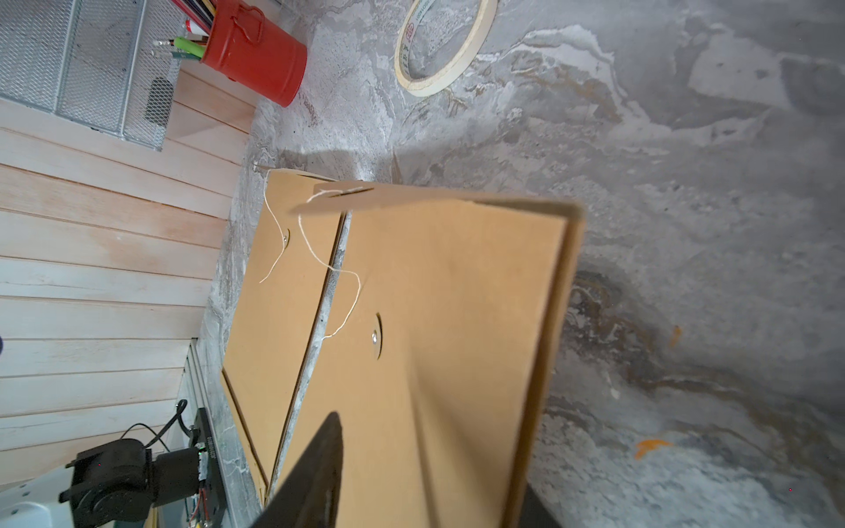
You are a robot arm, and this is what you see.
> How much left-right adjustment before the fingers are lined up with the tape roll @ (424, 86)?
right 0.5 inches
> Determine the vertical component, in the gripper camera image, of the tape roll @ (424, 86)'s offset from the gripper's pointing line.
up 3.9 inches
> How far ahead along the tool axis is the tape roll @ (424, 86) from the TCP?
approximately 7.7 inches
